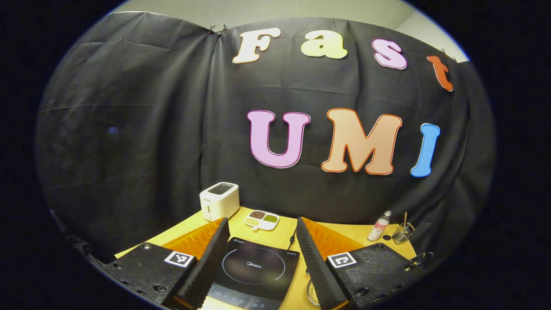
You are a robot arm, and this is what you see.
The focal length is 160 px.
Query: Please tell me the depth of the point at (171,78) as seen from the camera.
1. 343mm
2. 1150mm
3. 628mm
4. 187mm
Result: 3.
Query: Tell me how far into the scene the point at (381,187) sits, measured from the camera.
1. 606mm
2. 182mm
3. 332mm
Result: 1.
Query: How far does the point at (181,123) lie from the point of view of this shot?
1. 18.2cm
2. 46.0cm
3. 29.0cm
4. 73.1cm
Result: 4.
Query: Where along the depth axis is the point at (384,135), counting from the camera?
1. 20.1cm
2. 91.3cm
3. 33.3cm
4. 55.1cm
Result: 4.
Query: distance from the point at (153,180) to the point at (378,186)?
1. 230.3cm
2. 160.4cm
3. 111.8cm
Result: 3.
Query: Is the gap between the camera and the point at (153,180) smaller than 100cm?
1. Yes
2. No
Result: 1.
